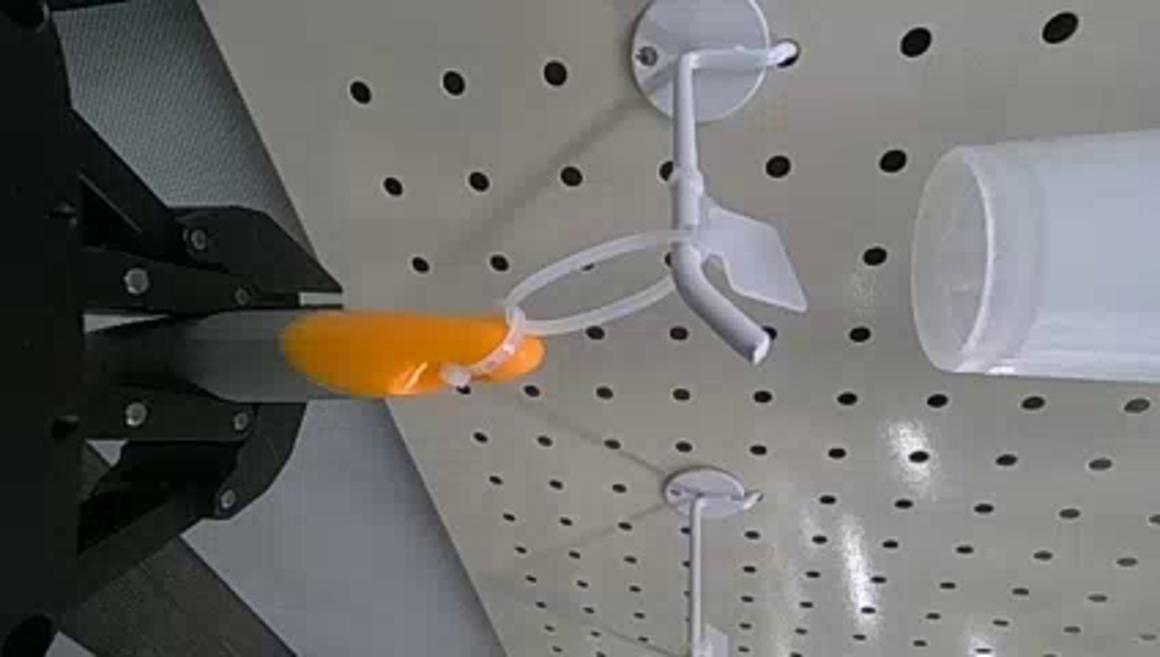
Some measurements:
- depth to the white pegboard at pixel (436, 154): 17.6 cm
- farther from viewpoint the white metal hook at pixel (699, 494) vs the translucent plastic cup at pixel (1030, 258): the white metal hook
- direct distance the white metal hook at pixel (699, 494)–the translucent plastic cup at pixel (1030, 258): 20.0 cm
